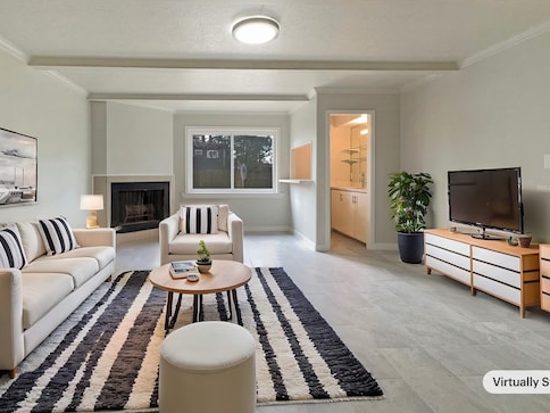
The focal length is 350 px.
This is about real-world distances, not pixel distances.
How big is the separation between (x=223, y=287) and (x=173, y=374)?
0.98m

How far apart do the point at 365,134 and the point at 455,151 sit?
2843 millimetres

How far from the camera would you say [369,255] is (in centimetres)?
555

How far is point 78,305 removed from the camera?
122 inches

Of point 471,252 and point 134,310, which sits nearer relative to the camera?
point 134,310

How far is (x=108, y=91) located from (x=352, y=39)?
3.96m

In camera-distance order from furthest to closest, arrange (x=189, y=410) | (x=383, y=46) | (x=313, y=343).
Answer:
(x=383, y=46), (x=313, y=343), (x=189, y=410)

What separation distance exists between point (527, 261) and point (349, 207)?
12.5ft

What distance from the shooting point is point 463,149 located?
4490mm

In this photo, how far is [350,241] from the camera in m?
6.75

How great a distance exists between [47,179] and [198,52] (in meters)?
2.50

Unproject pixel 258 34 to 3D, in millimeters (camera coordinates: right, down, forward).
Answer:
(-154, -1554, 3087)

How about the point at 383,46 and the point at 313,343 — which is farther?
the point at 383,46

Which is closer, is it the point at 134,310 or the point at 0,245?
the point at 0,245

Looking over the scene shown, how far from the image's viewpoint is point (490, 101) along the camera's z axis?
13.2 feet

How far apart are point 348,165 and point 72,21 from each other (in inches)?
254

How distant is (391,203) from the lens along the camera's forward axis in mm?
5610

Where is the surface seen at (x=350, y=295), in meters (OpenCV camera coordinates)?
(0.76, 0.90, 3.74)

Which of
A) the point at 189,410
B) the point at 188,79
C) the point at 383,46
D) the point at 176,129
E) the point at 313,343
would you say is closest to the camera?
the point at 189,410

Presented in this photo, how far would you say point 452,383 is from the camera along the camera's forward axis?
7.30 ft

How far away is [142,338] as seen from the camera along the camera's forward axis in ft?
8.66

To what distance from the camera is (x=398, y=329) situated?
116 inches

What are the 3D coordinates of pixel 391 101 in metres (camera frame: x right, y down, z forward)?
(1.87, -1.71, 5.76)
